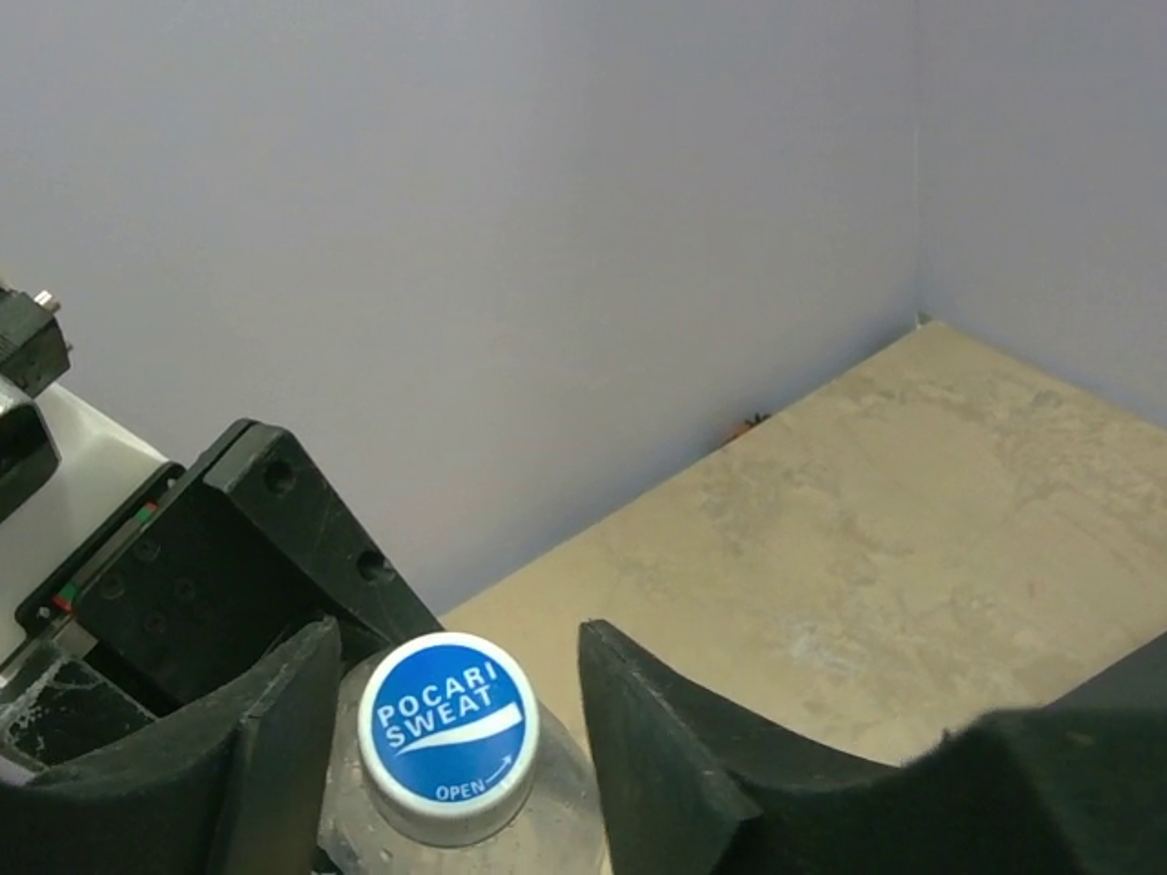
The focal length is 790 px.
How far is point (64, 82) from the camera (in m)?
0.483
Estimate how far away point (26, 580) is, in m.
0.177
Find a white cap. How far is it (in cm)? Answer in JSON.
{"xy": [449, 728], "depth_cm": 12.4}
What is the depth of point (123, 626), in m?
0.180
